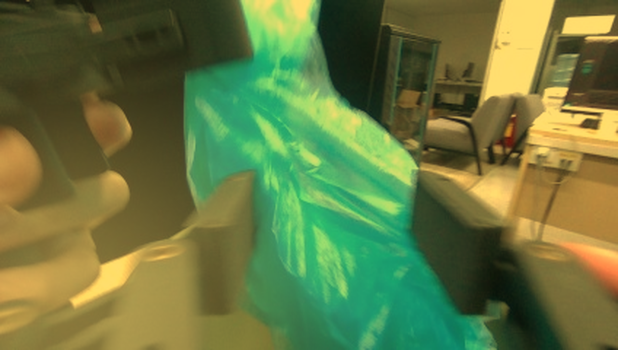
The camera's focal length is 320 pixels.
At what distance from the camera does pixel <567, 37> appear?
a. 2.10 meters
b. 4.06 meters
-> b
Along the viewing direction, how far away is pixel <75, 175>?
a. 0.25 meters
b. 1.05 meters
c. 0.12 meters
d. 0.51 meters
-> c
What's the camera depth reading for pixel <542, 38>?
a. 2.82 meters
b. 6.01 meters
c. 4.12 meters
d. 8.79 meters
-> c
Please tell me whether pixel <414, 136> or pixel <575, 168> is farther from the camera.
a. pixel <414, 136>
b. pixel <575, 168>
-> a
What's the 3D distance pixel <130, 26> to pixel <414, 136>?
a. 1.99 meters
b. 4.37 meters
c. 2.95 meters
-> a
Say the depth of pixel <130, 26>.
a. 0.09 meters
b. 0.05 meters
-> a
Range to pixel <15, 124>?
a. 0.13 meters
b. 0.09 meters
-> b
